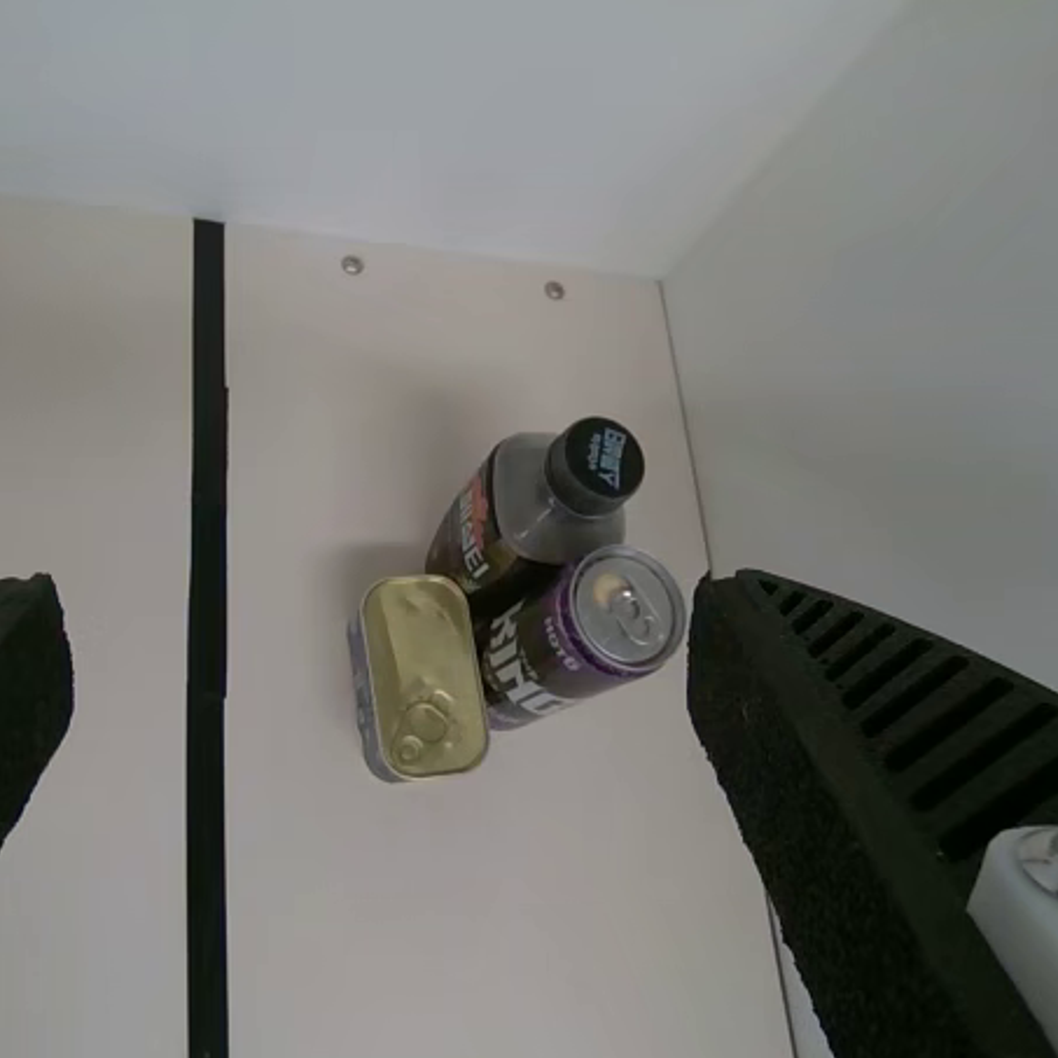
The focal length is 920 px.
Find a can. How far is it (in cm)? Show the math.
Location: (608, 622)
Opposite edges: (554, 583), (599, 693)
Size in pixels = √((599 − 554)² + (693 − 583)²) = 119 px
Actual size ≈ 5.1 cm
Depth = focal length × actual size ÷ size in pixels = 920 × 5.1 ÷ 119 = 39.4 cm
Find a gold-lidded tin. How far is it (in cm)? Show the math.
Location: (421, 699)
Opposite edges: (406, 578), (427, 776)
Size in pixels = √((427 − 406)² + (776 − 578)²) = 199 px
Actual size ≈ 9.7 cm
Depth = focal length × actual size ÷ size in pixels = 920 × 9.7 ÷ 199 = 44.8 cm
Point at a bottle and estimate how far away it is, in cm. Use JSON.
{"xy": [545, 496], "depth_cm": 40.3}
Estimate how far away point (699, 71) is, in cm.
48.3
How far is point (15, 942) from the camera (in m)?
0.402
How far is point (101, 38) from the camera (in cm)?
43.3
